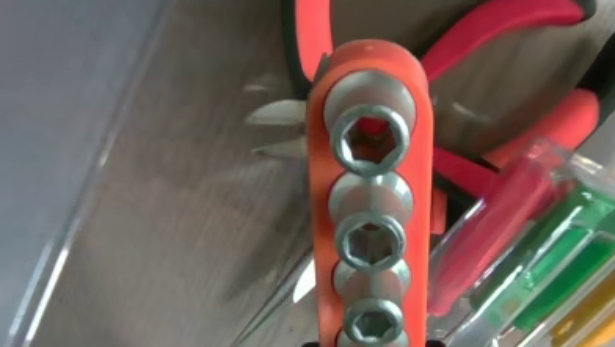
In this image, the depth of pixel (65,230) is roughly 16.8 centimeters.
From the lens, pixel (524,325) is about 14.4 centimeters away.
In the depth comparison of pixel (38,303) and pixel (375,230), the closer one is pixel (375,230).
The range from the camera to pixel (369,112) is 6.7 centimeters.
